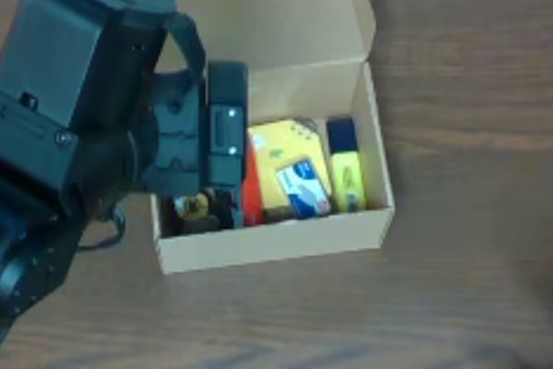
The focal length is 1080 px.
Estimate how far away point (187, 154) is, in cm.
55.5
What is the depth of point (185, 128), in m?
0.550
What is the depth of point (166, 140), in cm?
55.5
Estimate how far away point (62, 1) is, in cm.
41.2
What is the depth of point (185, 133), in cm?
55.1
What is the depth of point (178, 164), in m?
0.559
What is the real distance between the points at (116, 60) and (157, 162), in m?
0.131
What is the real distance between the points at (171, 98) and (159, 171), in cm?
4.1
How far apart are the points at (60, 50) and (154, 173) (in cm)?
15.5
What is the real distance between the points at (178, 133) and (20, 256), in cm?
16.8
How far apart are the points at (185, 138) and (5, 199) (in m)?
0.162
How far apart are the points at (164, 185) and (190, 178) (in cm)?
1.5
